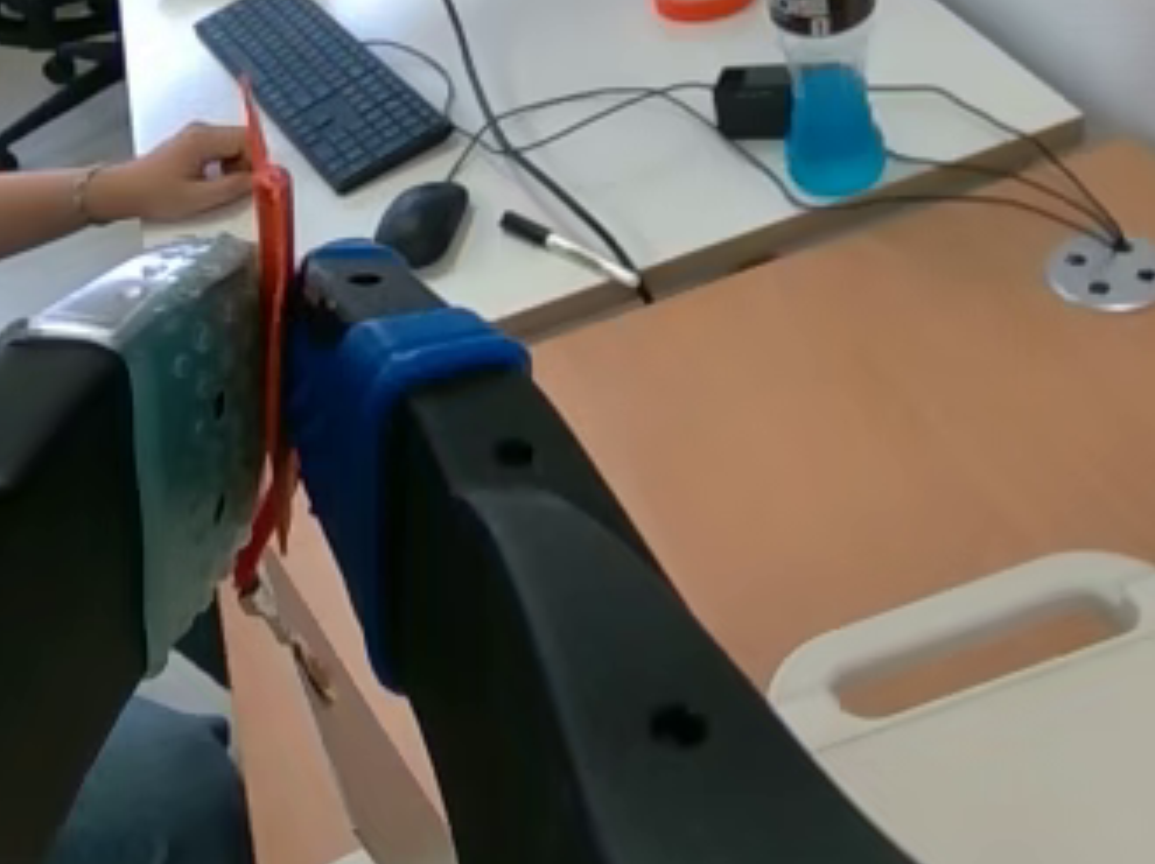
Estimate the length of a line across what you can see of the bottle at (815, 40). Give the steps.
Physical size ≈ 5.5 cm
Edge pixels: (782, 42), (866, 37)
Apparent size = √((866 − 782)² + (42 − 37)²) = 84 px
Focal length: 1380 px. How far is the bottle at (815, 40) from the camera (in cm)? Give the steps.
Depth = focal length × physical size / apparent size = 1380 × 5.5 / 84 = 90.4 cm
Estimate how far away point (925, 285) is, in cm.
89.6
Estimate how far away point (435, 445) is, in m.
0.093
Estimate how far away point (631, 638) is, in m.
0.071
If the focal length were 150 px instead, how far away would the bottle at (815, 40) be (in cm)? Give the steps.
Depth = focal length × physical size / apparent size = 150 × 5.5 / 84 = 9.8 cm
